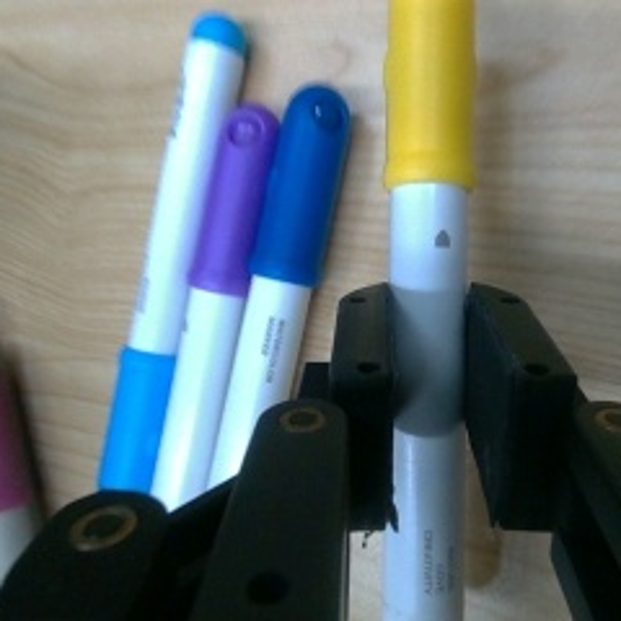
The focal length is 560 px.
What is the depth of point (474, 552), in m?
0.124
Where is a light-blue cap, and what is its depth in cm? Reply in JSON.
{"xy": [213, 27], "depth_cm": 14.3}
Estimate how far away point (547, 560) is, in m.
0.118
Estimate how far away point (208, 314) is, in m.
0.136
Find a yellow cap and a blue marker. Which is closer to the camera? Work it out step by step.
Yellow cap: pixel (435, 89), depth: about 8.9 cm
Blue marker: pixel (314, 143), depth: about 12.8 cm
Depths: 8.9 < 12.8
Closer: yellow cap
